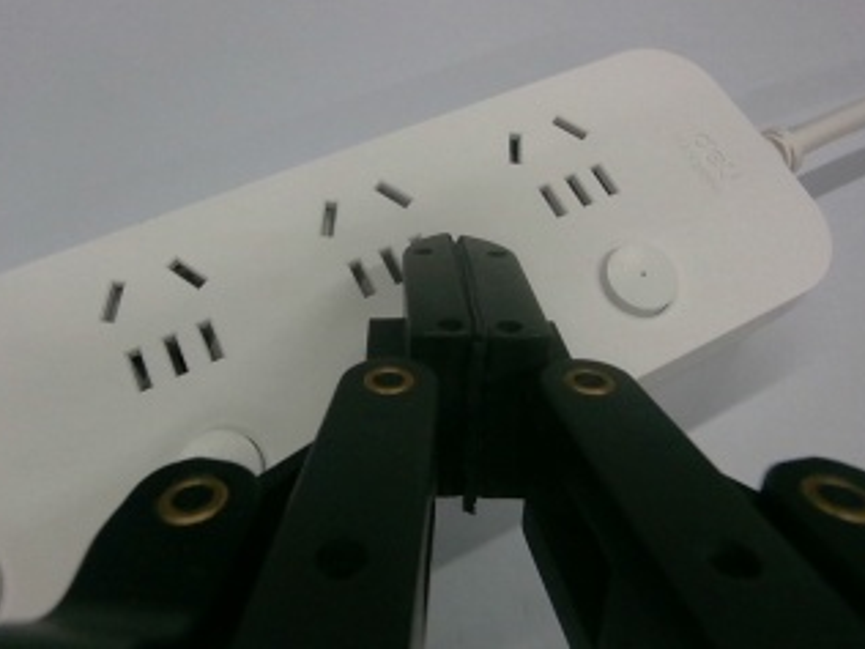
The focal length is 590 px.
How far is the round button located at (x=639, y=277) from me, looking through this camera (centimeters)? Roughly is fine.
Approx. 11 centimeters.
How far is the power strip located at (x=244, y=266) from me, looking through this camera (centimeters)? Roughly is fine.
Approx. 11 centimeters.
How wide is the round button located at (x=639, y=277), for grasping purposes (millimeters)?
Approx. 14 millimeters.
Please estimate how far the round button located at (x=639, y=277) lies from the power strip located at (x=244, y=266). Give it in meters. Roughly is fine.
Approx. 0.07 meters.
